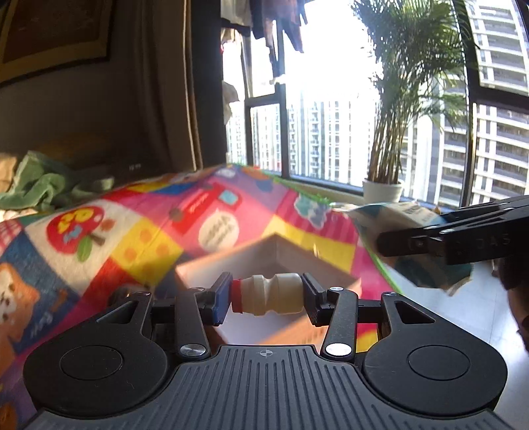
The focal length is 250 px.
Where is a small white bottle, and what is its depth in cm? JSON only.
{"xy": [256, 294], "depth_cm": 11.7}
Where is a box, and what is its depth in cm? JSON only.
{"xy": [268, 256], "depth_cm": 44.8}
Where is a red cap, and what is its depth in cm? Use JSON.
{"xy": [235, 297], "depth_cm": 11.8}
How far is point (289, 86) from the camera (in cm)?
245.2
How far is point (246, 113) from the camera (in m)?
3.093
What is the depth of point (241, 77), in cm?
285.3
